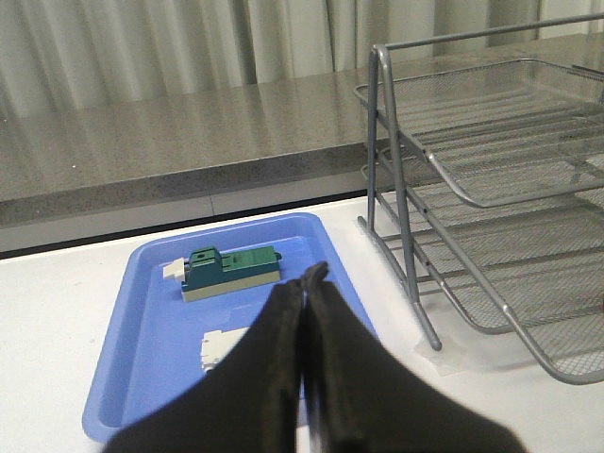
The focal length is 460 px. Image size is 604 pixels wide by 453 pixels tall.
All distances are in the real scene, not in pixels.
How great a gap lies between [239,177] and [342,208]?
16.9cm

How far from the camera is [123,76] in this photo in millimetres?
1169

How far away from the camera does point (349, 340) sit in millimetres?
87

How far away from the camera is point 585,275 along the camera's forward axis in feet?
1.629

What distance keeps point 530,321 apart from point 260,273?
29.6cm

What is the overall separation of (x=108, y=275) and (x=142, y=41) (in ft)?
2.398

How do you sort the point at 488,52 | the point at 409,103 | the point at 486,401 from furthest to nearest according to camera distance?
the point at 488,52
the point at 409,103
the point at 486,401

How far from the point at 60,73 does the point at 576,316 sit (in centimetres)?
119.9

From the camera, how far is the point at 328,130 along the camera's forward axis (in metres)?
0.792

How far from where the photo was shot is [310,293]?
0.111m

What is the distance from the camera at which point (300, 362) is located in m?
0.099

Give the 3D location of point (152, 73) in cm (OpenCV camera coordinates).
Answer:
(-38.6, -34.0, 119.7)

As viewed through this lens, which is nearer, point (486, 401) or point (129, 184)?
point (486, 401)

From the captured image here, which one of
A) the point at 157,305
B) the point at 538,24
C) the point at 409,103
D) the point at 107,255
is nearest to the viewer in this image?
the point at 538,24

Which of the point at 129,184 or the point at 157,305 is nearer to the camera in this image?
the point at 157,305

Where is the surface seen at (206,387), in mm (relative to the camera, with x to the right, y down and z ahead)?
(-15, 28, 72)

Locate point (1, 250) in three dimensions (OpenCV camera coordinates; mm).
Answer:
(-466, 70, 723)

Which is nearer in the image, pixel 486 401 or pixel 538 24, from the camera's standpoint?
pixel 486 401

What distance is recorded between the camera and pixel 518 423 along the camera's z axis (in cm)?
36.5

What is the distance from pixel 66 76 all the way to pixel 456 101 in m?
0.963

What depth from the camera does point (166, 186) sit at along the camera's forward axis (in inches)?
27.93

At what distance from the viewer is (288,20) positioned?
1.161 m

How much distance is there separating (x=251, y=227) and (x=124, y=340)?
23.1 centimetres
